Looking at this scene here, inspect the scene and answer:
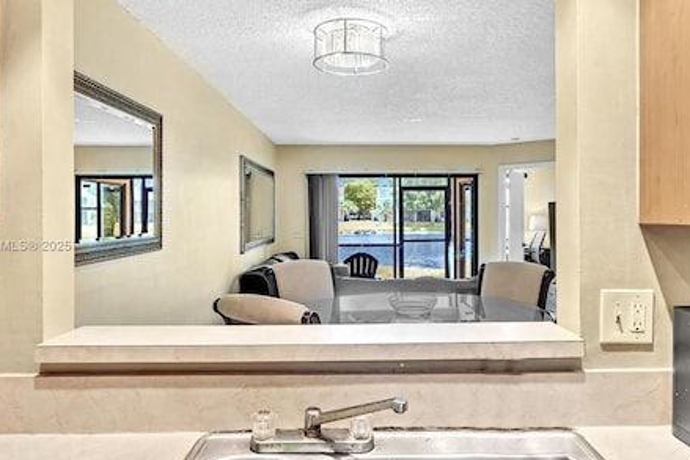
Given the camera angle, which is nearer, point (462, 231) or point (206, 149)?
point (206, 149)

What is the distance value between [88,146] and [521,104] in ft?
12.4

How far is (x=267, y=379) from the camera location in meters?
1.13

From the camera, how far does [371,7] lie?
8.83 feet

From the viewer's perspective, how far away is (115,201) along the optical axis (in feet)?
8.32

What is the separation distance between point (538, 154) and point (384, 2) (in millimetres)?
5035

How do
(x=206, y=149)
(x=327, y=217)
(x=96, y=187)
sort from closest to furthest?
1. (x=96, y=187)
2. (x=206, y=149)
3. (x=327, y=217)

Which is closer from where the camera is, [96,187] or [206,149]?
[96,187]

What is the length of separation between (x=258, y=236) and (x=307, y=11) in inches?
142

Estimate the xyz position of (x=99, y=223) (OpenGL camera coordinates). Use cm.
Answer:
(-104, 2, -238)

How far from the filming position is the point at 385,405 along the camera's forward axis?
3.28 feet

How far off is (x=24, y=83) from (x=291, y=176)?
259 inches

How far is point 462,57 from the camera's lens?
3489mm

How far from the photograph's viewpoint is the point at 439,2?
2606 millimetres

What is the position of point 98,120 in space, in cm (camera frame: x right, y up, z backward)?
(-104, 46, -238)

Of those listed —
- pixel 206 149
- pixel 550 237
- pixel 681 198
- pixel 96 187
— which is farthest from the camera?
pixel 550 237

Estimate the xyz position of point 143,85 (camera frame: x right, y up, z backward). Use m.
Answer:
(-1.05, 0.75, -2.92)

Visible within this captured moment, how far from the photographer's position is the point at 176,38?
313 cm

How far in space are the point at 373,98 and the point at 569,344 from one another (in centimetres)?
384

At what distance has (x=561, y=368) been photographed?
1117 mm

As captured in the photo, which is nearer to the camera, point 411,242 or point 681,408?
point 681,408

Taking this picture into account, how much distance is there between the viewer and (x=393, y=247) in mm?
7802

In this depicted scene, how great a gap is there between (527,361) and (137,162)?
2.28 meters
